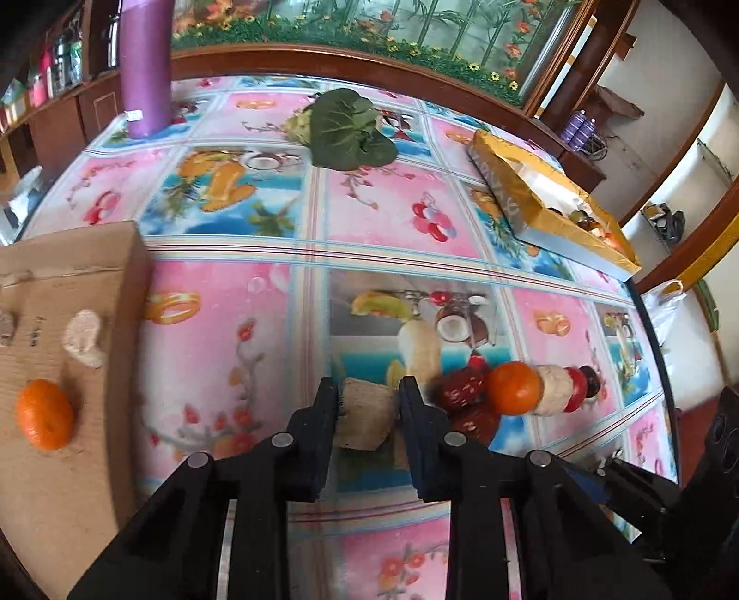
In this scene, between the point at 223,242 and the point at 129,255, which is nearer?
the point at 129,255

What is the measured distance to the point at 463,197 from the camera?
264 millimetres

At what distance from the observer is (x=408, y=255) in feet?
0.65

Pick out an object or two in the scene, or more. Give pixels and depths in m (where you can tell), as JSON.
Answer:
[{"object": "wrinkly red dates", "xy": [462, 393], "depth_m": 0.134}, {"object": "rough beige chunk", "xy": [365, 418], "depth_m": 0.116}, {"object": "cardboard sheet", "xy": [51, 462]}]

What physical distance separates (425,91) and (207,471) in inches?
49.59

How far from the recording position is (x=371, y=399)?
116mm

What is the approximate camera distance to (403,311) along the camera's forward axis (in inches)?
6.74

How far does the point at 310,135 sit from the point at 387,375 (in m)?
0.21

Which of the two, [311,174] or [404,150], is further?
[404,150]

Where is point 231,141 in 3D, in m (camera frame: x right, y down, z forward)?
(-0.136, -0.169, 0.223)

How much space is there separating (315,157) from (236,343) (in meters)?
0.18

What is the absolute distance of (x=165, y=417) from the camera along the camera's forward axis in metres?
0.10

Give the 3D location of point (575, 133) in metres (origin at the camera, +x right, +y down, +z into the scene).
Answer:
(1.014, -0.867, 0.898)

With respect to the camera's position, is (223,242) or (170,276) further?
(223,242)

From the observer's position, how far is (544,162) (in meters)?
0.34

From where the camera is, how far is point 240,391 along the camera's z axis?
0.12m

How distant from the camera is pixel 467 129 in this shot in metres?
0.36

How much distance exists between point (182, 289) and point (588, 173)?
171.7 centimetres
